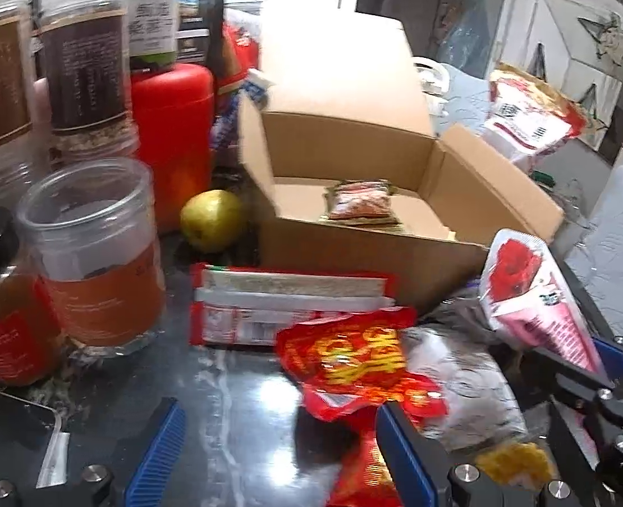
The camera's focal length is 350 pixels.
Query: What's the 3D distance the pouch near (537, 298) to the box near (363, 253)?
Result: 11.1 cm
Query: Compare the pear near (211, 220) with the long red-and-white pack near (290, 304): which one is closer to the camera?
Result: The long red-and-white pack
Query: Looking at this photo, what's the depth of the box near (363, 253)?
Result: 21.9 cm
Query: What's the distance from my viewpoint to the red canister near (172, 124)?
Result: 24.9 cm
Query: Which one is more distant from the lens: the surface at (470, 431) or the pouch near (537, 298)?
Result: The surface at (470, 431)
Query: the camera and the black marble counter near (234, 495) less than 7 cm apart?
Result: No
